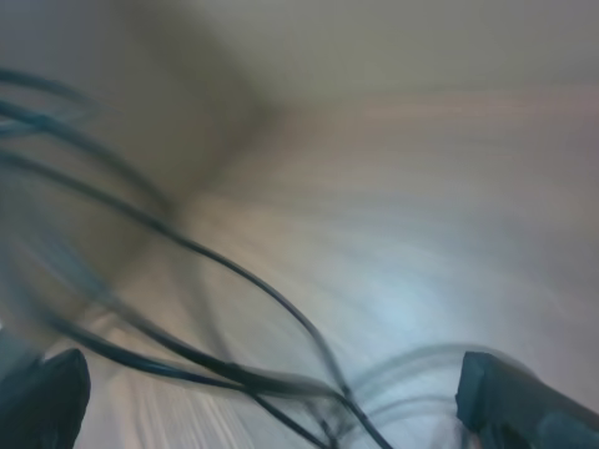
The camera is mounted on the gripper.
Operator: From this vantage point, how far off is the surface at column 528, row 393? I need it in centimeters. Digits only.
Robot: 7.5
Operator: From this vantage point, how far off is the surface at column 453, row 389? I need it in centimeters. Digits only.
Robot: 33.1
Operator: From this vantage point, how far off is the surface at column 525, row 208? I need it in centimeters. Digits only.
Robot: 40.4
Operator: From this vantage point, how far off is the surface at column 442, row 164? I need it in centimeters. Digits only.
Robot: 51.9
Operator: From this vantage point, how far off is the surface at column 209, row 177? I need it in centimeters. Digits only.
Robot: 98.6
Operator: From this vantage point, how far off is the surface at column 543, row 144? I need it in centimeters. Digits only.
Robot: 44.4
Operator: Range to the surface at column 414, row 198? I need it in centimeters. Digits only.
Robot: 50.6
